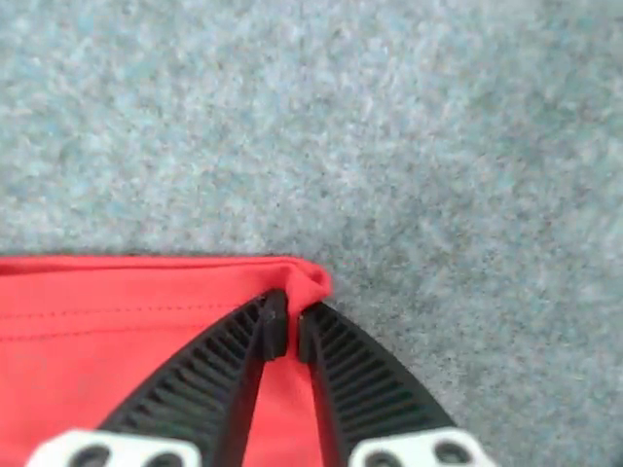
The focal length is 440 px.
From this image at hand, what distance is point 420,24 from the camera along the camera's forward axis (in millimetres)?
112

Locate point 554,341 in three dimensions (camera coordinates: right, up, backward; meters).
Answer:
(0.074, -0.034, -0.134)

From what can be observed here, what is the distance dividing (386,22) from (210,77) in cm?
4.6

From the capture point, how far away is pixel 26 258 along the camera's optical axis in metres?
0.121

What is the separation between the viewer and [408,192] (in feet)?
0.400

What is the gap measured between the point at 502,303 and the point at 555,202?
1.26 inches

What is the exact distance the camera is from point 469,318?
0.430 ft

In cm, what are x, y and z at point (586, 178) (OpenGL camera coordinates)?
(7.7, 1.4, -12.3)

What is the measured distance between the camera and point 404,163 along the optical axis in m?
0.120

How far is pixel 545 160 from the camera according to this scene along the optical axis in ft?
0.397

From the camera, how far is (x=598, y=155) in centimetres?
12.1

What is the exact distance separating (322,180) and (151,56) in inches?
2.10

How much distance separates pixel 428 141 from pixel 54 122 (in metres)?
0.097

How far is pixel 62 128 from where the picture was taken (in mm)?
114

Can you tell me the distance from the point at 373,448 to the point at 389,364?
2.9 cm

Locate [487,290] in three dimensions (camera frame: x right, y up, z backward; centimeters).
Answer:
(5.2, -1.8, -12.9)

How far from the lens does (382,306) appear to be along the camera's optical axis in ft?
0.423

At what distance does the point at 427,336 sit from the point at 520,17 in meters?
0.089
